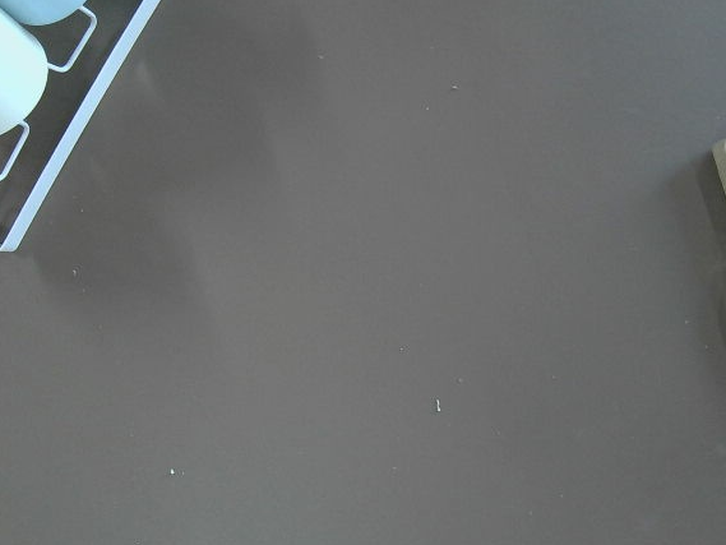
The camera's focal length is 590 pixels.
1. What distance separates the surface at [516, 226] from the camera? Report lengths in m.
0.382
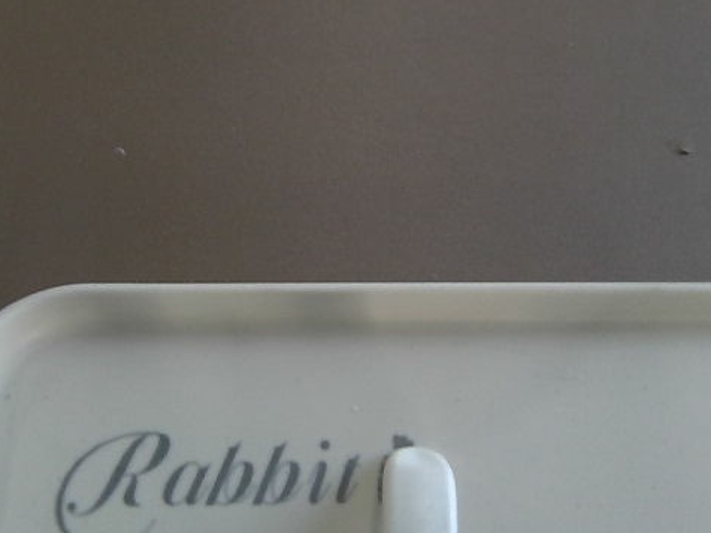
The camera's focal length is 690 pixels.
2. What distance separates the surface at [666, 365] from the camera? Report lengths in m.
0.188
